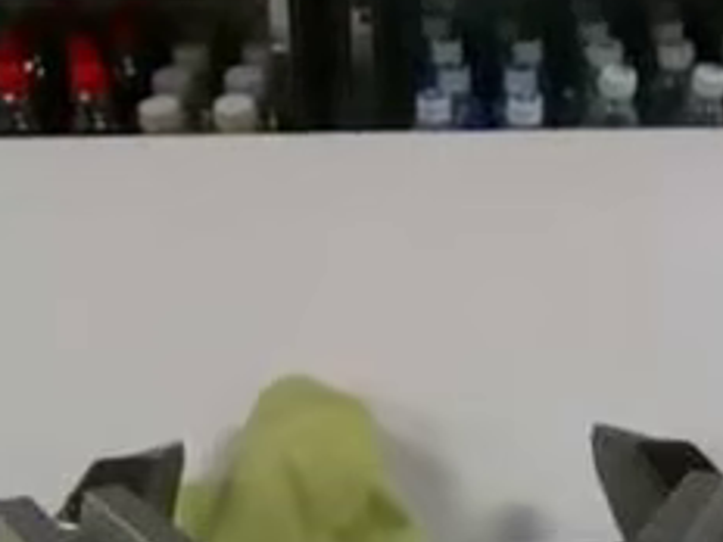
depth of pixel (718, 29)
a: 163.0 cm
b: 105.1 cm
b
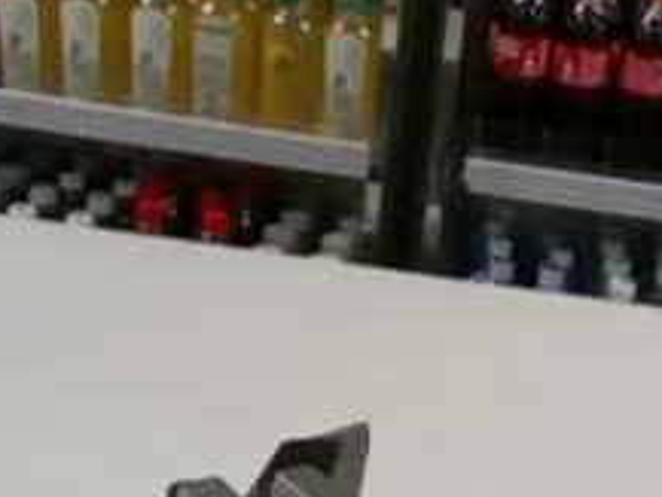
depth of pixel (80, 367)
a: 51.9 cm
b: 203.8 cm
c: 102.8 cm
a
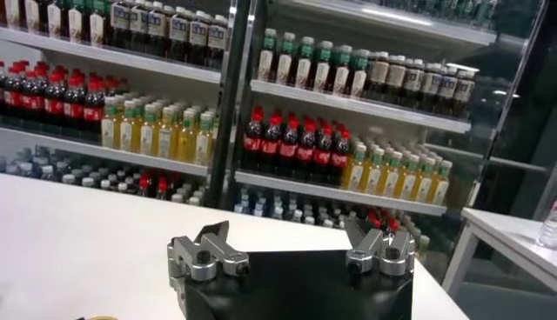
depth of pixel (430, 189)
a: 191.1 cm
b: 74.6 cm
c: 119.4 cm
c
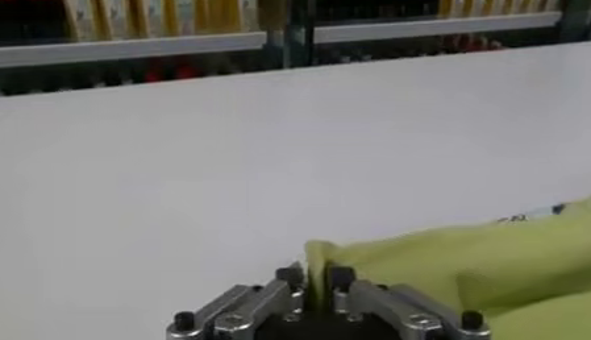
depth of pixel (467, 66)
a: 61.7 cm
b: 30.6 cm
a
